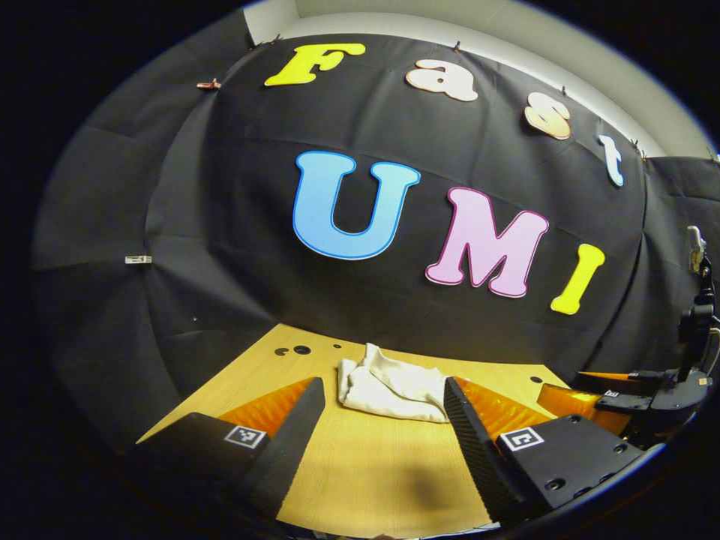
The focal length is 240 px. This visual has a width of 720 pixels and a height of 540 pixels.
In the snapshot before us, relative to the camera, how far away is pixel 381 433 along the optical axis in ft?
1.264

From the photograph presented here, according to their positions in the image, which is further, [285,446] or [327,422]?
[327,422]

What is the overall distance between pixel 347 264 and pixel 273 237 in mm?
233

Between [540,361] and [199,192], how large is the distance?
1410 mm

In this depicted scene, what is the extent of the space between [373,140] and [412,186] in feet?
0.593

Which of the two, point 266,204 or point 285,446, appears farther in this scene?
point 266,204

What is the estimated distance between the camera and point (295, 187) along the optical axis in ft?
1.966

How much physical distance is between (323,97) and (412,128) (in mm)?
283

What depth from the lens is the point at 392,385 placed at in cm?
51.6

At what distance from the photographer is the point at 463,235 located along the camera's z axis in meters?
0.590

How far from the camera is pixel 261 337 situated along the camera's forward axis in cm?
70.7

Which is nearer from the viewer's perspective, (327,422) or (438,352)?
(327,422)

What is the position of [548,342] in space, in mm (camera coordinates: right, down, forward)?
(698, 309, 656)

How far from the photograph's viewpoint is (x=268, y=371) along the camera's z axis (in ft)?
1.805

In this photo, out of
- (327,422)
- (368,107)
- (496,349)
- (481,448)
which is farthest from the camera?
(496,349)

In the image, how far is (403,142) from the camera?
1.797 feet

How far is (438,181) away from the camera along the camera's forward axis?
0.565 meters

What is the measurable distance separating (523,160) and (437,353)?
0.759 metres

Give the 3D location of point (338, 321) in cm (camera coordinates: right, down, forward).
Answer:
(-6.9, 18.1, 73.0)

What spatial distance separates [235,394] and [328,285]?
1.387 ft

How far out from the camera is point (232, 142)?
572 mm

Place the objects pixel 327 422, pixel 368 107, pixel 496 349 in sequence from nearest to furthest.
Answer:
pixel 327 422 < pixel 368 107 < pixel 496 349

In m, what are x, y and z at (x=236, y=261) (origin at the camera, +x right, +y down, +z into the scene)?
(-0.389, -0.032, 0.685)
